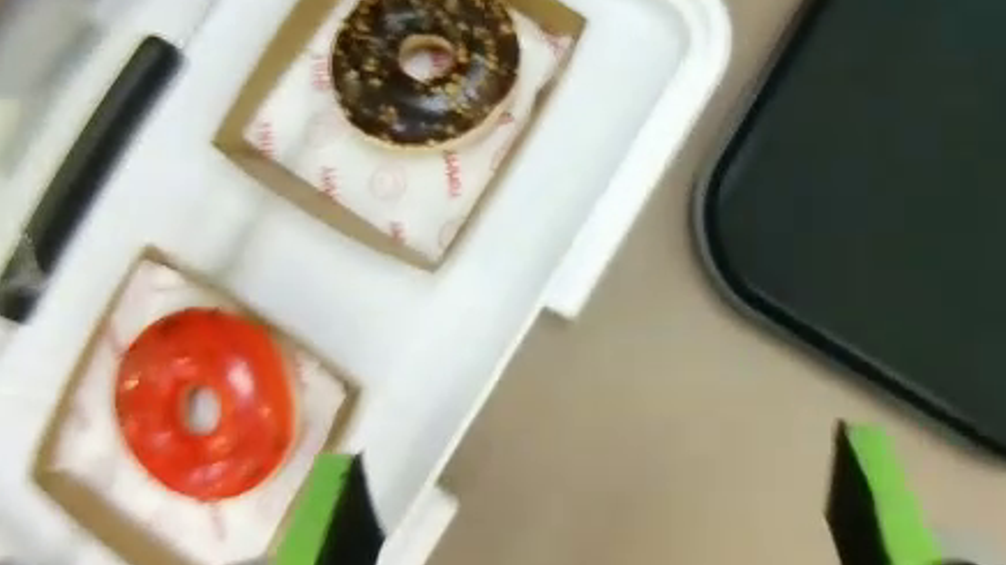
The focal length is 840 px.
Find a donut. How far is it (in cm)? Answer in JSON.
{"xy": [451, 12], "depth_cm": 38.7}
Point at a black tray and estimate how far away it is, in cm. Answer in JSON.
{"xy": [937, 197], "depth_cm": 40.9}
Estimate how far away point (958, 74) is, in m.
0.420
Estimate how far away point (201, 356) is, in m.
0.353
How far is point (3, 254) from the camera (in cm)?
20.6
